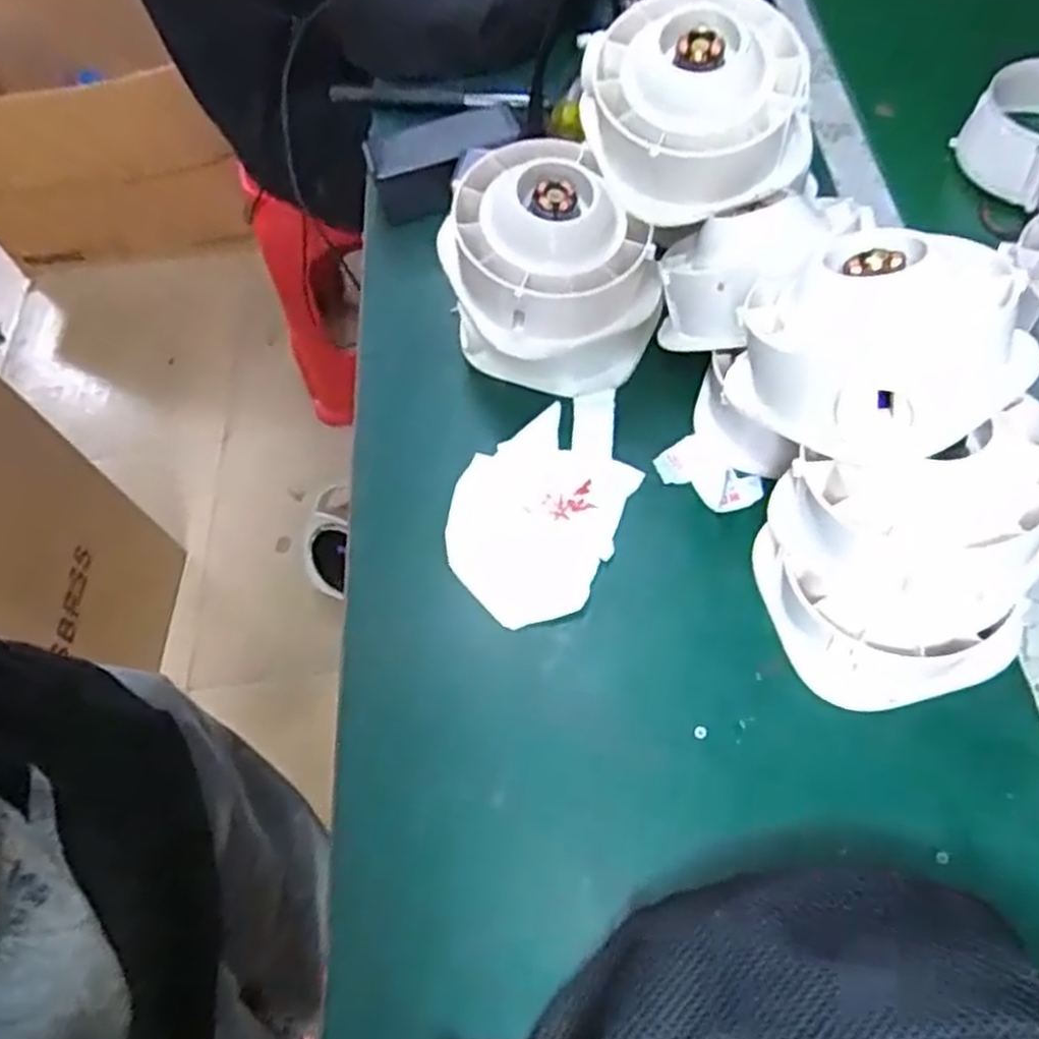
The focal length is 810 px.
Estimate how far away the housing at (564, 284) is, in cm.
55.6
